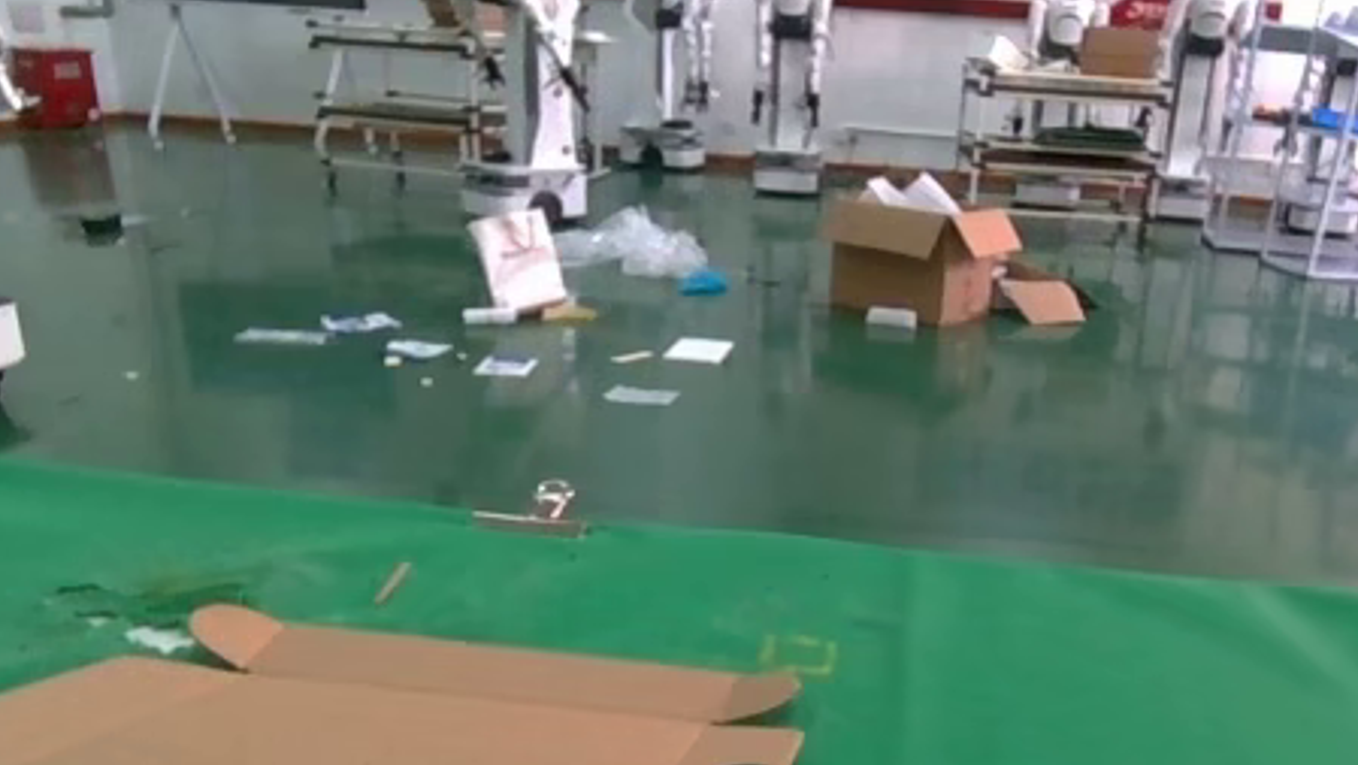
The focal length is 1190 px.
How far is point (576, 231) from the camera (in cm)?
489.2
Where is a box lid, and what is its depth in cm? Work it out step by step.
Pixel: (252, 642)
Edge pixels: (196, 634), (778, 707)
Size in the image = √((778 − 196)² + (707 − 634)²) = 587 px
Actual size ≈ 29.1 cm
Depth = focal length × actual size / size in the image = 1190 × 29.1 / 587 = 59.0 cm
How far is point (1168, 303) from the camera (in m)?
4.63
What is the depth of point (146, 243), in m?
4.43
